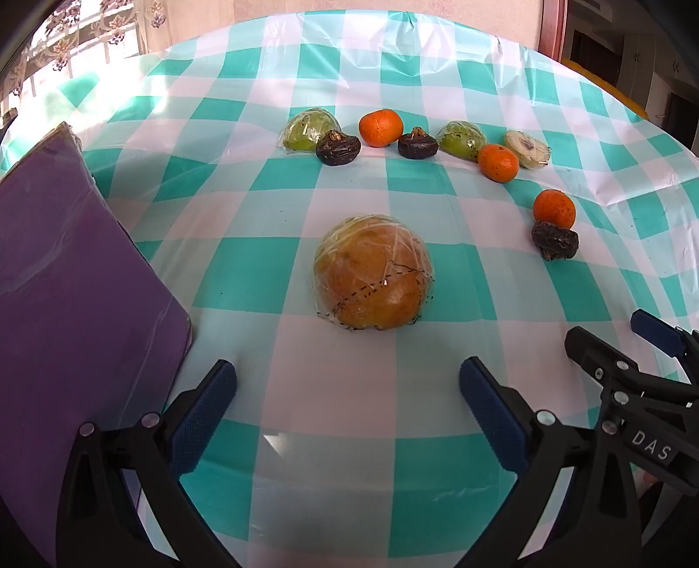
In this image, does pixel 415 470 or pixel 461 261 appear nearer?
pixel 415 470

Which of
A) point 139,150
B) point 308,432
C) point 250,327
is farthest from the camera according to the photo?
point 139,150

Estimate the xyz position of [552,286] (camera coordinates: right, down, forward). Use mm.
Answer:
(136, -1, 142)

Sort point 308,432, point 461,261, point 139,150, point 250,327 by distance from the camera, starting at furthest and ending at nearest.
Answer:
point 139,150, point 461,261, point 250,327, point 308,432

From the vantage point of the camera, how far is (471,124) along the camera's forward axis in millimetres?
232

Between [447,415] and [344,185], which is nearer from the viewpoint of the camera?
[447,415]

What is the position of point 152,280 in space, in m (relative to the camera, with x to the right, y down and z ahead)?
(-0.081, -0.003, 0.090)

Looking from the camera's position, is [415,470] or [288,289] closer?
[415,470]

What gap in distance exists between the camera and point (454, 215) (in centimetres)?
18.0

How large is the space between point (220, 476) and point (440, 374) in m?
0.109

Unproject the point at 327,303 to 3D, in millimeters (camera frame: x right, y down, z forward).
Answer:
(-10, 7, 124)

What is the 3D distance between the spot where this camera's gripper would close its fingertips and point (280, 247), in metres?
0.079

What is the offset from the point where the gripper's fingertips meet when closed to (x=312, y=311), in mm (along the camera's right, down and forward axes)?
(-18, -23, 3)

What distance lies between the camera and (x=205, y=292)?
141 mm

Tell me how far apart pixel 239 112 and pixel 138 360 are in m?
0.281

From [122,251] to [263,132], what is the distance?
0.238 m

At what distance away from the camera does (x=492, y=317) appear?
0.424ft

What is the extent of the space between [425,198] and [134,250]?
0.618ft

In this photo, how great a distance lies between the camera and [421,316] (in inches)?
5.14

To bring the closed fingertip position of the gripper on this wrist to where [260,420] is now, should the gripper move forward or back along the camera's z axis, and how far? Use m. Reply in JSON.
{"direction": "back", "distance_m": 0.030}

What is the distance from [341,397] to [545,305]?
13.2cm

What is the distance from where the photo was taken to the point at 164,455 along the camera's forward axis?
50mm

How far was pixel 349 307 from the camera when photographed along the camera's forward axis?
0.117 m

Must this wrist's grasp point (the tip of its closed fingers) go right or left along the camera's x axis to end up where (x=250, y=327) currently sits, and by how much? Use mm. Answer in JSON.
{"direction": "left", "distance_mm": 49}

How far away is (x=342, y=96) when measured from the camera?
10.93 inches

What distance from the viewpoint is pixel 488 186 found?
20.8cm

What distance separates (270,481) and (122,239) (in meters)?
0.109
